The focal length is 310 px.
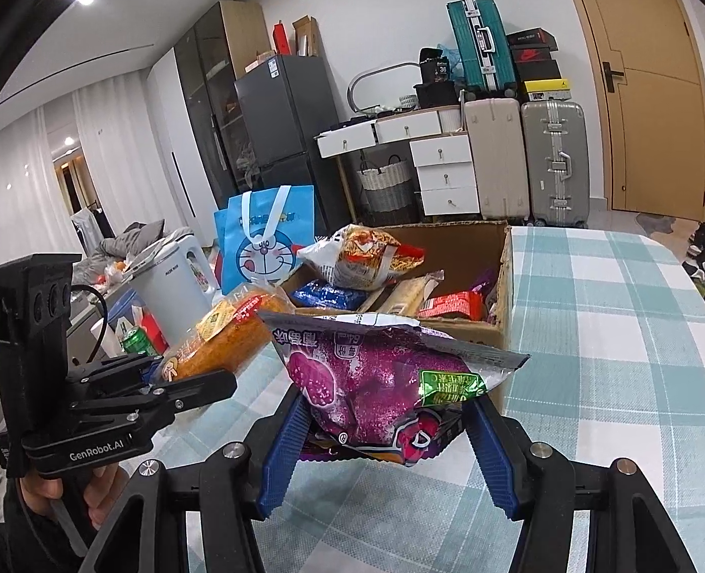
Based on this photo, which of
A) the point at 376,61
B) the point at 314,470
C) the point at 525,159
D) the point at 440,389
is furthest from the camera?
the point at 376,61

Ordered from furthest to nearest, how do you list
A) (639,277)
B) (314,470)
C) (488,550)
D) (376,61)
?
(376,61) > (639,277) > (314,470) > (488,550)

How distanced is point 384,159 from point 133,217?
302.9cm

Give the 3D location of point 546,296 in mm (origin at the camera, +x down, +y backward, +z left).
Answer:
(8, -338, -245)

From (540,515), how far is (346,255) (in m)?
0.22

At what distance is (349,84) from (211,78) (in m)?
1.48

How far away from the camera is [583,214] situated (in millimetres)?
1400

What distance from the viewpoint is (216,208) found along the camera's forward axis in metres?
3.21

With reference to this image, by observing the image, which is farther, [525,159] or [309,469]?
[525,159]

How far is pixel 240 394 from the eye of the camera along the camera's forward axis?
34.0cm

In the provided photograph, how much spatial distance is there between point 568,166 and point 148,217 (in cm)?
417.4

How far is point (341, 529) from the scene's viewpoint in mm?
173

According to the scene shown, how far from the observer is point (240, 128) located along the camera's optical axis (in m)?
2.52

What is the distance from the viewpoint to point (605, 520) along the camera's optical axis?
0.04m

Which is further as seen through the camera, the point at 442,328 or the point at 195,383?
the point at 442,328

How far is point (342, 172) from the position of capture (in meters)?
2.32

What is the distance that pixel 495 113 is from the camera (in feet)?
4.64

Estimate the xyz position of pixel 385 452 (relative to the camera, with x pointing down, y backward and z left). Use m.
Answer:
(0.058, -0.096, -0.011)

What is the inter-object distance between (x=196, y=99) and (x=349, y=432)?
144.44 inches

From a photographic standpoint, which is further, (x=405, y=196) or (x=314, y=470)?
(x=405, y=196)

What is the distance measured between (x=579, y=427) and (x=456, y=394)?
185 millimetres

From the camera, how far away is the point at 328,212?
2.41 metres

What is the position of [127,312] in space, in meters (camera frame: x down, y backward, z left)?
(0.058, -0.740, 0.675)
